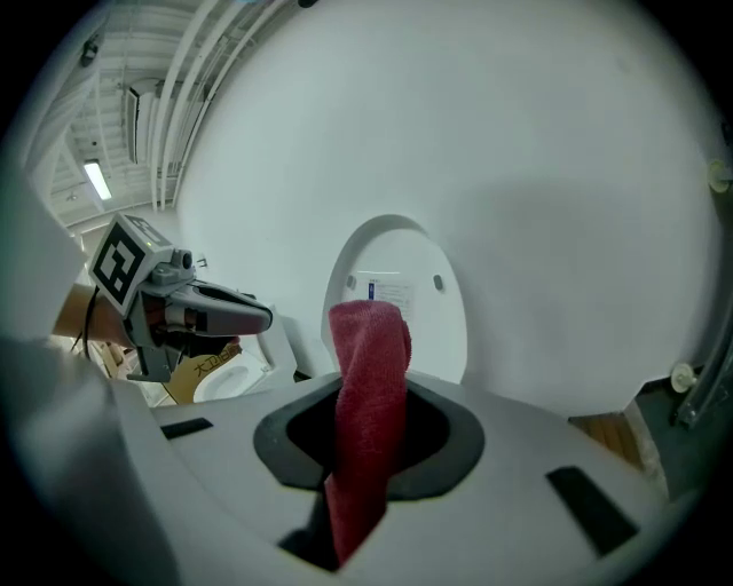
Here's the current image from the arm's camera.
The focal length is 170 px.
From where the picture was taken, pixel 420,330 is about 46cm away.
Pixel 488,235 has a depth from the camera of 40cm.
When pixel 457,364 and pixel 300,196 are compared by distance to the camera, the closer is pixel 457,364.
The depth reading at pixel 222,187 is 102cm.
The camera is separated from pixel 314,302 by 82cm.
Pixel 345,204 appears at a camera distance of 57cm.
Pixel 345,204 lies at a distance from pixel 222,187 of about 127cm.
